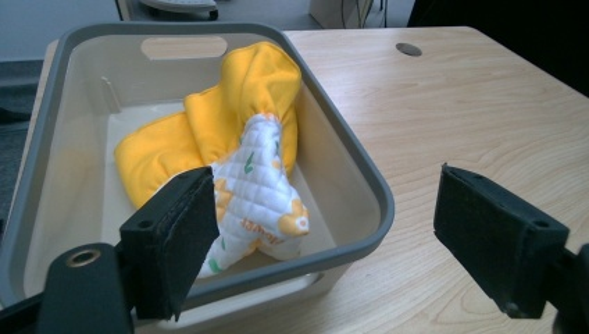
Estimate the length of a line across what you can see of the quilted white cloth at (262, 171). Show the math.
Physical size ≈ 9.1 cm
Opposite edges: (253, 251), (269, 114)
Size in pixels = √((269 − 253)² + (251 − 114)²) = 138 px
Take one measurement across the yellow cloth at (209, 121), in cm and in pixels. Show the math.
Physical size ≈ 15.2 cm
Opposite edges: (119, 142), (293, 103)
Size in pixels = √((293 − 119)² + (142 − 103)²) = 178 px
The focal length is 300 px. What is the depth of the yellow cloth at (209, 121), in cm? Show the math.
Distance = focal length × physical size / size in pixels = 300 × 15.2 / 178 = 25.6 cm
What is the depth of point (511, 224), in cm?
6.7
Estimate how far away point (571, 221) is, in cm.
31.4
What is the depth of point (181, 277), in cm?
7.2
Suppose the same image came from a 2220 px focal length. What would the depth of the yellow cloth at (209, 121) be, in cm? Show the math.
Distance = focal length × physical size / size in pixels = 2220 × 15.2 / 178 = 189.6 cm
